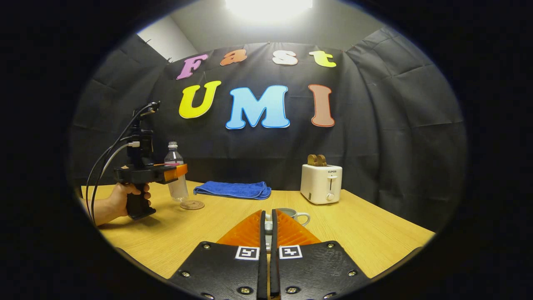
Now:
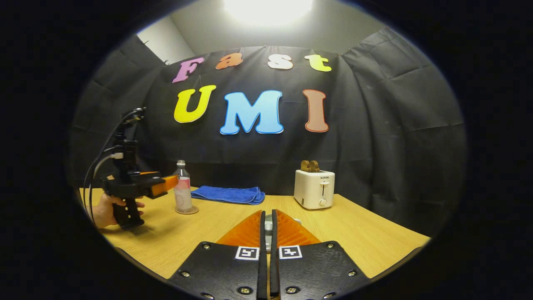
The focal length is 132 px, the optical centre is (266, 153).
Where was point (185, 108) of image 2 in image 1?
[191, 104]
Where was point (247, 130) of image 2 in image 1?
[253, 124]
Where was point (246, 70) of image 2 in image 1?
[251, 66]
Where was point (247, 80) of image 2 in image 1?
[253, 75]
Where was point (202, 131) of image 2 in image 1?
[208, 126]
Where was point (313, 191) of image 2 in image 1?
[321, 185]
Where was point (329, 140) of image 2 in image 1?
[335, 134]
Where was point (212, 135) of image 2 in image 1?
[218, 130]
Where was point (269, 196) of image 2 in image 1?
[275, 191]
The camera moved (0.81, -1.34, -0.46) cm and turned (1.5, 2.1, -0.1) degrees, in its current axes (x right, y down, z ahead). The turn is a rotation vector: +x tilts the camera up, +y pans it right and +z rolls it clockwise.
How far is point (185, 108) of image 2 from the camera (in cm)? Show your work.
In image 1: (191, 104)
Lens distortion: too large to triangulate
Depth ≈ 70.2 cm
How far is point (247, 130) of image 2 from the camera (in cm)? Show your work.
In image 1: (253, 124)
Lens distortion: small
With the camera's turn undone = (253, 124) rotated by (-1.5, -2.1, 0.1) degrees = (248, 127)
Shift in y = 127 - 130 = -3 px, too small to triangulate
Depth ≈ 69.1 cm
